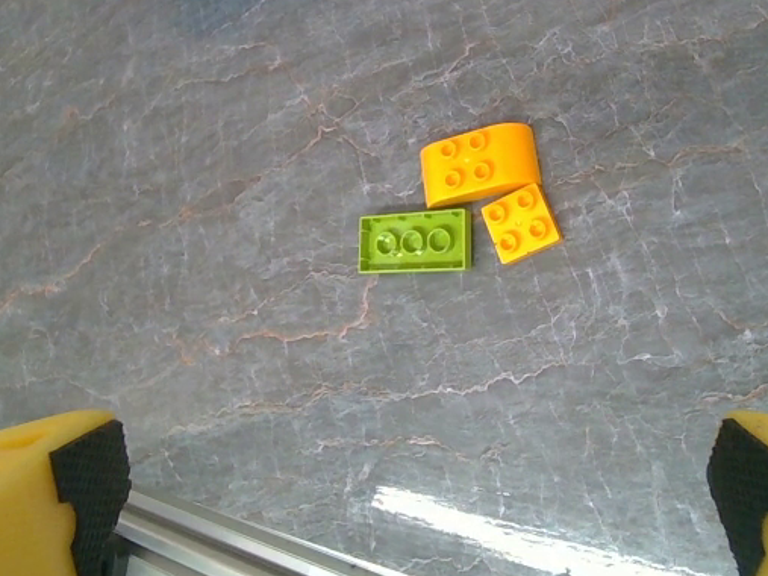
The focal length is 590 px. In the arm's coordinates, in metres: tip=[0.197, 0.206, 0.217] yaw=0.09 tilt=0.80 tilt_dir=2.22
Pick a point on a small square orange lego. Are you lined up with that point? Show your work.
Small square orange lego: at (521, 223)
Spot straight below the gripper: (633, 369)
Error right in the picture ≈ -0.046 m
Error up in the picture ≈ 0.070 m
Picture right, in the arm's axes = (cos(yaw), sin(yaw)) = (cos(0.09), sin(0.09)) = (0.996, 0.090)
Picture up, in the arm's axes = (-sin(yaw), cos(yaw)) = (-0.090, 0.996)
Move = error right * picture right + error up * picture up = -0.046 * (0.996, 0.090) + 0.070 * (-0.090, 0.996) = (-0.052, 0.066) m
Goal = tip + move = (0.197, 0.206) + (-0.052, 0.066) = (0.145, 0.272) m
Length of the move = sqrt((-0.052)^2 + 0.066^2) = 0.084 m
Lined up (within 0.02 m)? 0.084 >= 0.02, so no
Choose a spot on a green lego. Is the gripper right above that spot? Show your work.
Green lego: at (411, 241)
Spot straight below the gripper: (633, 369)
Error right in the picture ≈ -0.109 m
Error up in the picture ≈ 0.067 m
Picture right, in the arm's axes = (cos(yaw), sin(yaw)) = (cos(0.09), sin(0.09)) = (0.996, 0.090)
Picture up, in the arm's axes = (-sin(yaw), cos(yaw)) = (-0.090, 0.996)
Move = error right * picture right + error up * picture up = -0.109 * (0.996, 0.090) + 0.067 * (-0.090, 0.996) = (-0.115, 0.057) m
Goal = tip + move = (0.197, 0.206) + (-0.115, 0.057) = (0.082, 0.263) m
Length of the move = sqrt((-0.115)^2 + 0.057^2) = 0.128 m
Lined up (within 0.02 m)? 0.128 >= 0.02, so no
